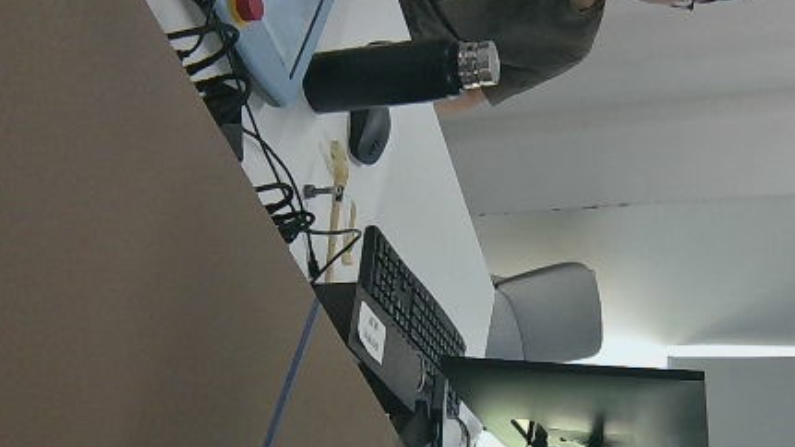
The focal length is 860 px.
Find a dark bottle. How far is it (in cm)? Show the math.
Position in the image: (430, 69)
Edges: (397, 43), (404, 102)
Span in the image = sqrt((404 - 397)^2 + (102 - 43)^2) = 59 px
True span ≈ 6.6 cm
Depth = focal length * true span / span in the image = 860 * 6.6 / 59 = 96.2 cm
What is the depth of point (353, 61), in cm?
99.9
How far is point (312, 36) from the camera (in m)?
0.969
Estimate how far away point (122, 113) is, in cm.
54.8
